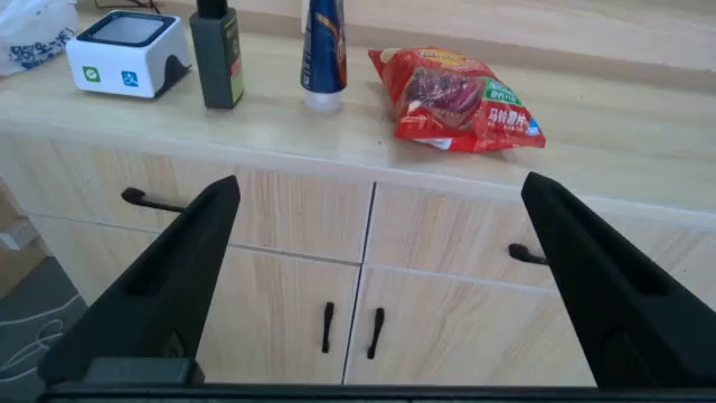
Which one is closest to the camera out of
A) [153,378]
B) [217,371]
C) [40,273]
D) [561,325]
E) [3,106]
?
[153,378]

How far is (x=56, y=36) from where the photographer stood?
50.7 centimetres

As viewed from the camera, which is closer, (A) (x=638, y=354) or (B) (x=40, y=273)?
(A) (x=638, y=354)

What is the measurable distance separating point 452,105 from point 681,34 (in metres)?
0.619

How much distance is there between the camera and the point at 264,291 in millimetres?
558

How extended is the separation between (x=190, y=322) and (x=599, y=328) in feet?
0.310

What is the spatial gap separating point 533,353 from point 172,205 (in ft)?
2.001

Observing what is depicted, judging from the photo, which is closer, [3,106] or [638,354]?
[638,354]

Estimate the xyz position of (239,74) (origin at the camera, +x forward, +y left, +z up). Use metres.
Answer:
(0.429, 0.140, 0.152)

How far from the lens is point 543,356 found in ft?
2.051

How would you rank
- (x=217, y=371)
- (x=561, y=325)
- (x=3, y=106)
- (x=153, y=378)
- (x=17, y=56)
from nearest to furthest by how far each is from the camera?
(x=153, y=378)
(x=3, y=106)
(x=17, y=56)
(x=561, y=325)
(x=217, y=371)

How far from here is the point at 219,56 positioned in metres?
0.389

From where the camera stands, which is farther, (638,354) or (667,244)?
(667,244)

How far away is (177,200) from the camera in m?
0.432

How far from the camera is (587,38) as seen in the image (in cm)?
69.8

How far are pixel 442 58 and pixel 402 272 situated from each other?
274mm

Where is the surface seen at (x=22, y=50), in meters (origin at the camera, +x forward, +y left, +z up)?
(0.465, 0.432, 0.196)

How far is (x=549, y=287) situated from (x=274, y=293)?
39.6cm

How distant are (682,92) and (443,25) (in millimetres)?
416

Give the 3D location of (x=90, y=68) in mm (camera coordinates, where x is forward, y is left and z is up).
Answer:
(405, 301, 151)

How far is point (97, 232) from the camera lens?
0.502m

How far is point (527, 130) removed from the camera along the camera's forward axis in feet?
1.281

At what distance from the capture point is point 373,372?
734 mm
